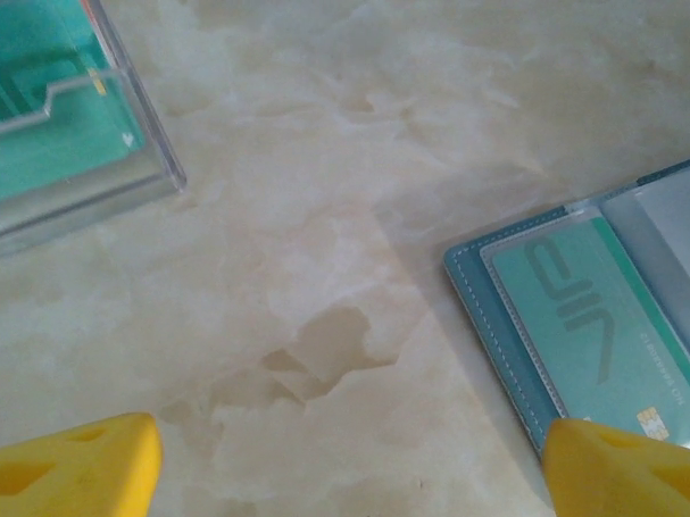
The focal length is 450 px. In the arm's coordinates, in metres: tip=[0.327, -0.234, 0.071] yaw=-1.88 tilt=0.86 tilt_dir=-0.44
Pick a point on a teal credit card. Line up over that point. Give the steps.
Teal credit card: at (614, 366)
Going straight down, the gripper lands at: (325, 448)
Offset right in the image ≈ 0.100 m
Offset up in the image ≈ 0.028 m
Image right, in the arm's axes = (cos(yaw), sin(yaw)) = (cos(-1.88), sin(-1.88)) = (-0.304, -0.953)
Image up, in the arm's axes = (-sin(yaw), cos(yaw)) = (0.953, -0.304)
Move = offset right × image right + offset up × image up = 0.100 × (-0.304, -0.953) + 0.028 × (0.953, -0.304) = (-0.004, -0.104) m
Goal = tip + move = (0.327, -0.234) + (-0.004, -0.104) = (0.323, -0.338) m
Length of the move = √((-0.004)² + (-0.104)²) = 0.104 m
Already lined up (within 0.02 m)? 0.104 ≥ 0.02, so no
